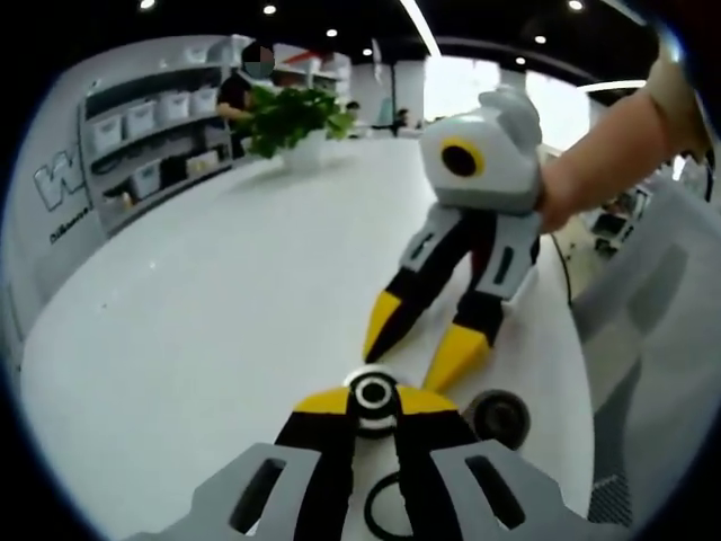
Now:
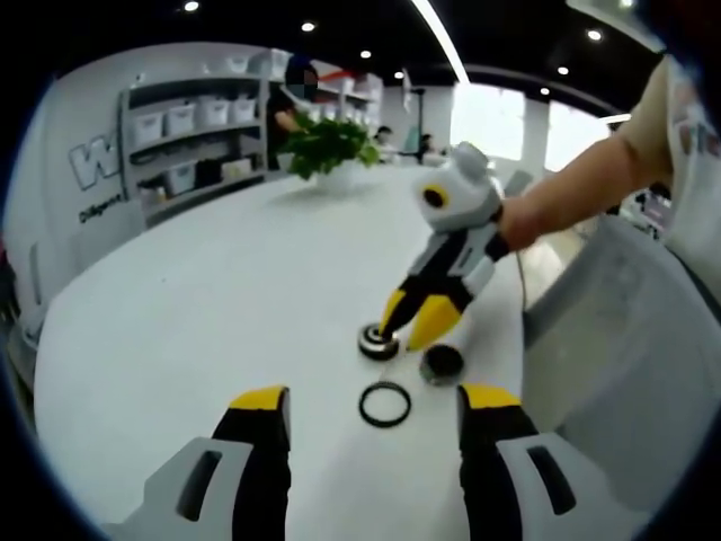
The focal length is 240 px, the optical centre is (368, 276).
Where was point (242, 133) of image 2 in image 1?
[206, 125]
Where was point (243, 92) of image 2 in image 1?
[206, 83]
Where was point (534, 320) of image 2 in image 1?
[583, 317]
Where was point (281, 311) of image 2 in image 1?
[224, 347]
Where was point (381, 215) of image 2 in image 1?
[360, 189]
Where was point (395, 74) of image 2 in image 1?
[364, 51]
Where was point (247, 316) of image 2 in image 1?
[182, 356]
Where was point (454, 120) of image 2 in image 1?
[427, 93]
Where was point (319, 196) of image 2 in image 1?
[287, 177]
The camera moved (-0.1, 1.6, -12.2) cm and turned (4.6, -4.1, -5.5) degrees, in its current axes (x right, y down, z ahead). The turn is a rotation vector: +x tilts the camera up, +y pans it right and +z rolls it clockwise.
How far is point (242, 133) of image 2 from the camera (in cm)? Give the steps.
Same point in image 1: (206, 125)
Lens distortion: too large to triangulate
Depth by eye ≈ 211.8 cm
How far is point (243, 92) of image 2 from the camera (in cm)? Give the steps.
Same point in image 1: (206, 83)
Lens distortion: too large to triangulate
Depth by eye ≈ 181.6 cm
